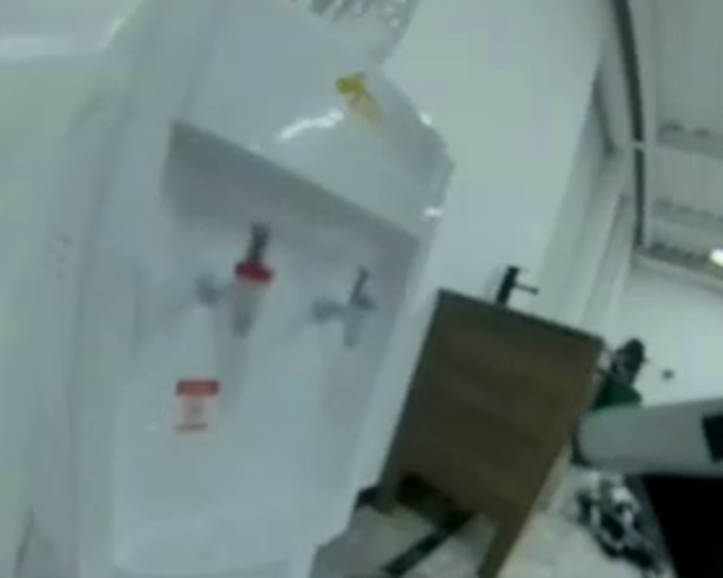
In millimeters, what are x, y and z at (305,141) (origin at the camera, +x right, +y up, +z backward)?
(-37, 99, -265)

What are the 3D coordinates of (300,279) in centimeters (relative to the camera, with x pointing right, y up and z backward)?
(-5.0, 0.8, -32.8)

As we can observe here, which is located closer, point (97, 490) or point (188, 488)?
point (97, 490)

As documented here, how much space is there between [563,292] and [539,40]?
7.552 feet

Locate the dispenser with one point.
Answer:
[261,318]

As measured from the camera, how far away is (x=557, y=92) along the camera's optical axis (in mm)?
1470

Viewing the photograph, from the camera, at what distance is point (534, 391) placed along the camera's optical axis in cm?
91.6

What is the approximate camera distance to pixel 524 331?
96.3 cm

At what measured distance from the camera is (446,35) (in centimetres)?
87.8

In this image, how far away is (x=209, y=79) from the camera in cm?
20.9

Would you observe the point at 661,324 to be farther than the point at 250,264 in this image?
Yes

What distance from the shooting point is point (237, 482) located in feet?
1.039

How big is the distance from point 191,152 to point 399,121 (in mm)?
174

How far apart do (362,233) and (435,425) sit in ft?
2.852

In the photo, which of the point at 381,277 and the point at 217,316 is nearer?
the point at 217,316

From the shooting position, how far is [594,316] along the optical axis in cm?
414.3

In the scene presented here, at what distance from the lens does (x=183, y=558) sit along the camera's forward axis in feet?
0.828

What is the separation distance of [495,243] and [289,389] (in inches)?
45.19
